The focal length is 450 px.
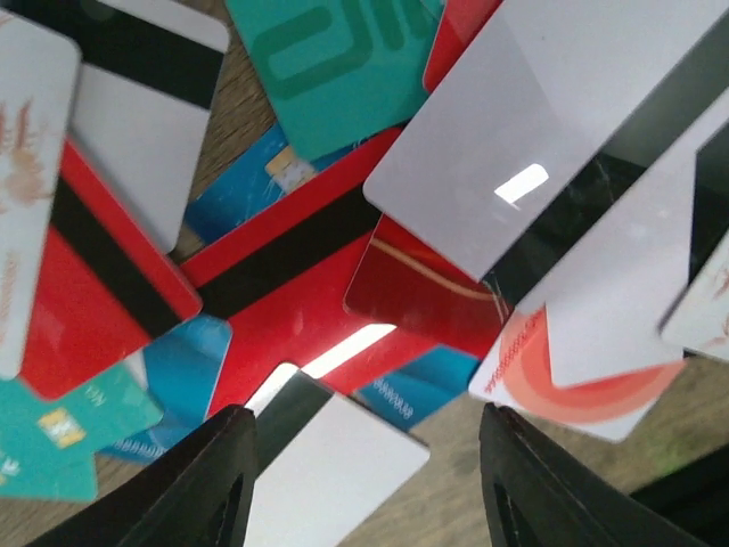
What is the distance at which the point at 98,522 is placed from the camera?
0.053m

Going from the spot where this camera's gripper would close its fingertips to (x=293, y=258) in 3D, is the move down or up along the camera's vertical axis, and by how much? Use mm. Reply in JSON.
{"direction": "up", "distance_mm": 38}

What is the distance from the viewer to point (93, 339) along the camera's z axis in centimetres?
11.3

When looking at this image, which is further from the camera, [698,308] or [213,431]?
[698,308]

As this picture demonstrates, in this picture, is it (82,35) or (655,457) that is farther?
(655,457)

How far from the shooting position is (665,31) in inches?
3.58

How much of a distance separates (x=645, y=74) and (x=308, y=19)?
7.2 cm

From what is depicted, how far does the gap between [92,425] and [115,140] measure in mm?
79

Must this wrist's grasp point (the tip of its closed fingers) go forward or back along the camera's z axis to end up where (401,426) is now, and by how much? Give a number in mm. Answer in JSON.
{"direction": "forward", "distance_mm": 33}

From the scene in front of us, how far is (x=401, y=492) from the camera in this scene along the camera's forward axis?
138 mm

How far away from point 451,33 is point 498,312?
0.066 metres

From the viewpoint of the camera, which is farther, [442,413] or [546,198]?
[442,413]

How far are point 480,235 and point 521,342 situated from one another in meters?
0.033

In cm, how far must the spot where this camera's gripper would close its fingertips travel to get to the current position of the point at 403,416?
3.4

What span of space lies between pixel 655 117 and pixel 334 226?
0.245ft

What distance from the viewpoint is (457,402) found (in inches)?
4.97

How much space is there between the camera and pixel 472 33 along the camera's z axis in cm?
9.0

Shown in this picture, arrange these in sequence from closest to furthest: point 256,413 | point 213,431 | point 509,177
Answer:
1. point 213,431
2. point 509,177
3. point 256,413

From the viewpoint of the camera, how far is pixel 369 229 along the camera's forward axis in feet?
0.348

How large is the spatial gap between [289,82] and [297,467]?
10.6cm

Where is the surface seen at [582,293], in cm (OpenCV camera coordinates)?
(5.6, 0.5, 11.2)

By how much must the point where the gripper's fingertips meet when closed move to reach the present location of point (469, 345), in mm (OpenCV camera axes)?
(27, -15, 23)

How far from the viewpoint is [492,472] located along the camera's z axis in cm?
9.0

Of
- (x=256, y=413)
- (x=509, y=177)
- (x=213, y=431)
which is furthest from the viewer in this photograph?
(x=256, y=413)

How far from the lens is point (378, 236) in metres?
0.106

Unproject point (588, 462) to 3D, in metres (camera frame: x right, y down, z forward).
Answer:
(0.070, 0.059, 0.137)

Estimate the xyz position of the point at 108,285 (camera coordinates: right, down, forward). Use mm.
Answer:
(-62, 3, 108)
